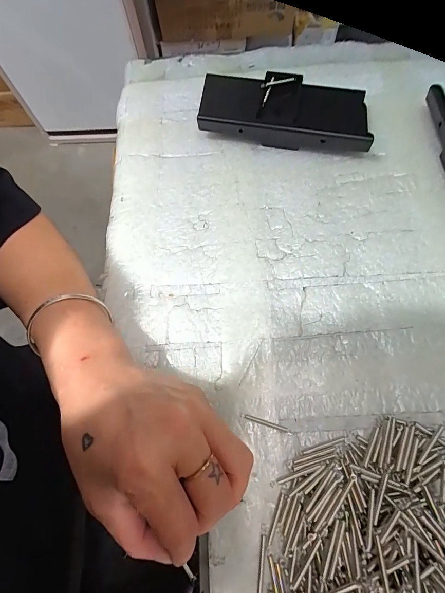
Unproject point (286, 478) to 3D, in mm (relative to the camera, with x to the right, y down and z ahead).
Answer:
(43, 123, 206)

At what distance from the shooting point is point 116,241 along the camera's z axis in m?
0.284

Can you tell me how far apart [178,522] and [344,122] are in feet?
1.122

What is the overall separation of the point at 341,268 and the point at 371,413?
0.384 feet

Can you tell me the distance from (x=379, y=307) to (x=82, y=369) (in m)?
0.225

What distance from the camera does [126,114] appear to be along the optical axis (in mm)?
339

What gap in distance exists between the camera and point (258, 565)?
0.635ft

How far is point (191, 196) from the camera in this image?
0.975ft

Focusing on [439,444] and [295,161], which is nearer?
[439,444]

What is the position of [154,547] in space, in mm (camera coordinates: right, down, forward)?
(-37, 137, 167)

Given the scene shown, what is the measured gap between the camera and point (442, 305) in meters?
0.250

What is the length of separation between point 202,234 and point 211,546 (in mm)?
237

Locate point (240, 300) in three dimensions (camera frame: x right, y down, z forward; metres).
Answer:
(0.015, 0.004, 0.256)

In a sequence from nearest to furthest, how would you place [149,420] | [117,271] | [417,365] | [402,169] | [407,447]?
[149,420] < [407,447] < [417,365] < [117,271] < [402,169]

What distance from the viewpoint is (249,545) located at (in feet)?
0.651

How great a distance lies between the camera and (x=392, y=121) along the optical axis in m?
0.324

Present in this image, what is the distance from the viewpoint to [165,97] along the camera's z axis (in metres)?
0.352

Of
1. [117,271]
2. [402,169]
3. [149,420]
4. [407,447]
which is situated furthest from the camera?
[402,169]

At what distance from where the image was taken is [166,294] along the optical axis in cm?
26.4

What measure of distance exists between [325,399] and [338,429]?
0.022 metres

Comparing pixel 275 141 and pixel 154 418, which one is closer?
pixel 154 418

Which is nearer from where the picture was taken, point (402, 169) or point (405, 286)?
point (405, 286)
